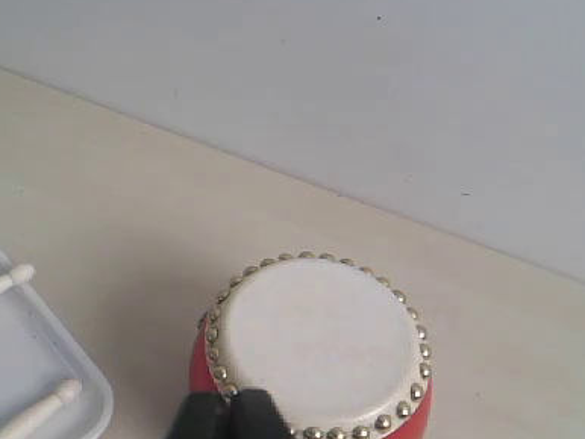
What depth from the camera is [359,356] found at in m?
0.40

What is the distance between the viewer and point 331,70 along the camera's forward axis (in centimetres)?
56.4

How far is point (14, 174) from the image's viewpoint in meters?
0.62

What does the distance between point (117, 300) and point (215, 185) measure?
14.5 centimetres

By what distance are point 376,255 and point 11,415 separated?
299 mm

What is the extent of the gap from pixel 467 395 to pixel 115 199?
1.025 feet

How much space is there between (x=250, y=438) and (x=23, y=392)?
0.42 metres

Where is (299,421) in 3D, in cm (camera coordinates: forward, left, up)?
(37.7, -0.3, -10.2)

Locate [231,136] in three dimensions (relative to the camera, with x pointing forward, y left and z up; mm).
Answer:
(656, 54, 73)

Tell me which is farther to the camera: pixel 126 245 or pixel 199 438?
pixel 126 245

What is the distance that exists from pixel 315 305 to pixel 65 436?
0.602ft

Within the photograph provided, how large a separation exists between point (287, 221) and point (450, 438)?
21.3 cm

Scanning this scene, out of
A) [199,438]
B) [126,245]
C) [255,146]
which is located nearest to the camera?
[199,438]

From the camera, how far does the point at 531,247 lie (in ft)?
1.97

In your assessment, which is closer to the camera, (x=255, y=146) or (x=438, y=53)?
(x=438, y=53)

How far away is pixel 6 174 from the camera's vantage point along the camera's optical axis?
0.62 meters

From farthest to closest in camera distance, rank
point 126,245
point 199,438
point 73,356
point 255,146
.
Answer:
1. point 255,146
2. point 126,245
3. point 73,356
4. point 199,438

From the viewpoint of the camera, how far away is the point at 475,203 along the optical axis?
0.59 m

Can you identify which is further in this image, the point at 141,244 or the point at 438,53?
the point at 141,244

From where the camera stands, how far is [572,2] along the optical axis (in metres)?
0.46

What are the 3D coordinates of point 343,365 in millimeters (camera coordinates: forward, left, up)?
(400, -27, -78)

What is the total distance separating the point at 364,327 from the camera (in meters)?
0.42

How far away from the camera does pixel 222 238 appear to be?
0.60 metres
